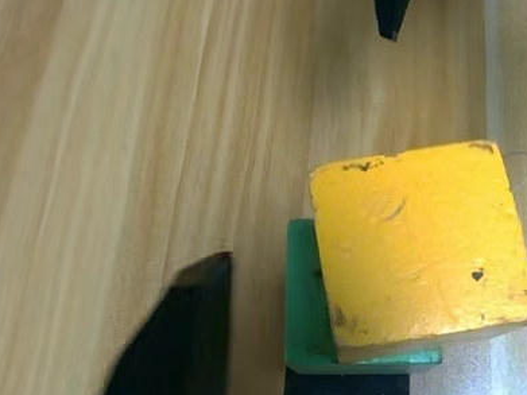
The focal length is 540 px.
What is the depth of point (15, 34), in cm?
26.2
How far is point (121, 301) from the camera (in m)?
0.22
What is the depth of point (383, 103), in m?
0.24
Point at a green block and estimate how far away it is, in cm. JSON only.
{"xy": [312, 356], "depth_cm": 14.5}
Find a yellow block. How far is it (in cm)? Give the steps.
Position in the image: (425, 262)
Opposite edges: (322, 265), (521, 230)
Apparent size = sqrt((521 - 322)^2 + (265 - 230)^2) = 202 px
Actual size: about 4.4 cm
Depth = focal length * actual size / apparent size = 540 * 4.4 / 202 = 11.8 cm
